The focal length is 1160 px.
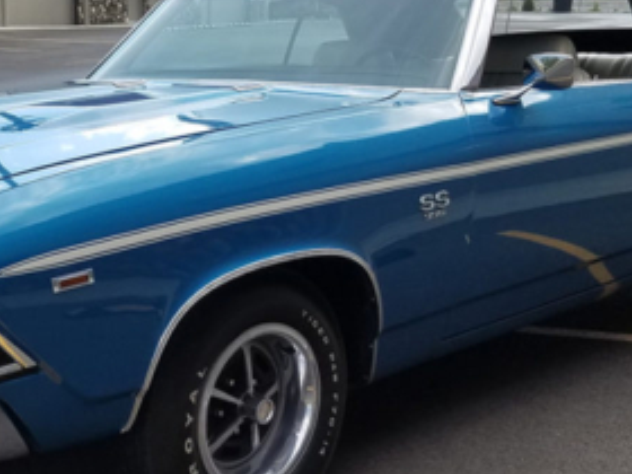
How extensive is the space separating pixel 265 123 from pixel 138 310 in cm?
80

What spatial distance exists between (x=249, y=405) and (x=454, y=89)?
3.98ft

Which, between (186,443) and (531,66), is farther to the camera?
(531,66)

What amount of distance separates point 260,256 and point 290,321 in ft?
0.74

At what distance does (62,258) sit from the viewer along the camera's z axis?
7.87 feet

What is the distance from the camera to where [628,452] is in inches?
148

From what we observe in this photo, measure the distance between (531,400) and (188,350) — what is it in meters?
1.85

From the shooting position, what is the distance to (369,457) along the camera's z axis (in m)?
3.65

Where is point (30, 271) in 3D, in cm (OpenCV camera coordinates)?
(-59, 7, 235)

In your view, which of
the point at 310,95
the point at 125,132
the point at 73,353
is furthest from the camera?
the point at 310,95

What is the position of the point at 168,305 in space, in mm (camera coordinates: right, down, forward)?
(-334, 155, 2607)

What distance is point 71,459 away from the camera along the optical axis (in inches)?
139

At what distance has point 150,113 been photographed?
329 centimetres

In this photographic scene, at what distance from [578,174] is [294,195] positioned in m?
1.30

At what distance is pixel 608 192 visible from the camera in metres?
4.02

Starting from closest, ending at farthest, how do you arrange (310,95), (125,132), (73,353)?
(73,353) → (125,132) → (310,95)

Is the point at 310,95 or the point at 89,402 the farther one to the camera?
the point at 310,95

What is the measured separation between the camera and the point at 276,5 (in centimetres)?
419

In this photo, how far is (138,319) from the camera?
2.55 metres

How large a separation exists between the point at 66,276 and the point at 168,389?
0.43m

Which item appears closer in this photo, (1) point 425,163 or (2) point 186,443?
(2) point 186,443

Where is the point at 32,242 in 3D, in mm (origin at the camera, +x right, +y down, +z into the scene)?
(-582, 12, 2356)

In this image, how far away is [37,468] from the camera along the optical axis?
3.47m
